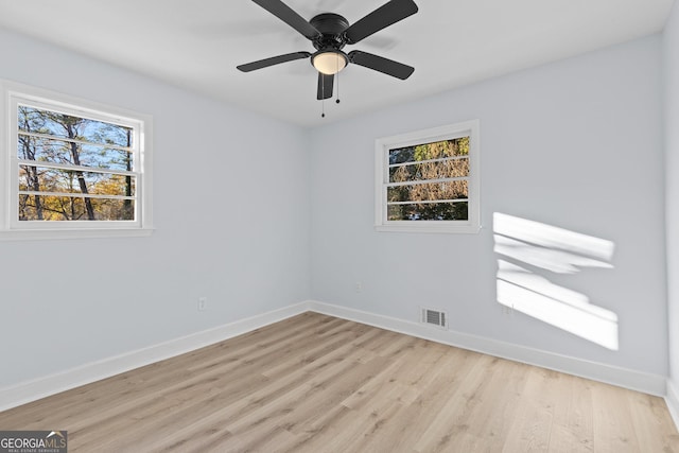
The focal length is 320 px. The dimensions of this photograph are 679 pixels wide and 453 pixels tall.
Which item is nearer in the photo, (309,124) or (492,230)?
(492,230)

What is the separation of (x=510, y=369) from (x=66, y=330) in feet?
12.0

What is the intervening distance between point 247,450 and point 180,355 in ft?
5.42

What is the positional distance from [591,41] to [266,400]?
364 cm

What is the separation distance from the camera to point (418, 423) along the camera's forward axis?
2.02 meters

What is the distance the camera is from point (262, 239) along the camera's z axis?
13.1 ft

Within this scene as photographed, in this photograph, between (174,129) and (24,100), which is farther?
(174,129)

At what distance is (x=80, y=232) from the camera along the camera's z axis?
2.54 meters

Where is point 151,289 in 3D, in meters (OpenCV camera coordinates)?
(-1.77, 0.59, 2.96)

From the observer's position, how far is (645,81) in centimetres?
237

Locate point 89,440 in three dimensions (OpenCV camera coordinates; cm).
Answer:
(-147, 126, 185)

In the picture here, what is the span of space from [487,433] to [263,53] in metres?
3.13

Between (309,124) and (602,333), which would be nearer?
(602,333)

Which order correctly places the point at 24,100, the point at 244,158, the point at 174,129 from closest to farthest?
the point at 24,100 → the point at 174,129 → the point at 244,158

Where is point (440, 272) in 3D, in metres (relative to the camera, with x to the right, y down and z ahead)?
(1.09, 0.49, 3.39)

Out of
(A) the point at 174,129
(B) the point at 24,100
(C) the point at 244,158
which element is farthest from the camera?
(C) the point at 244,158

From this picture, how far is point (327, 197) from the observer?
4.42m

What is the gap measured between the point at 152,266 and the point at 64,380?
3.39ft

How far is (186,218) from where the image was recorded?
322 centimetres

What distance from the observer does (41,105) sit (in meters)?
2.42

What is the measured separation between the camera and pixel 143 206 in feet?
9.58

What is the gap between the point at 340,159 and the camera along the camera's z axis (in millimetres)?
4273

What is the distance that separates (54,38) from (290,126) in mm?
2482
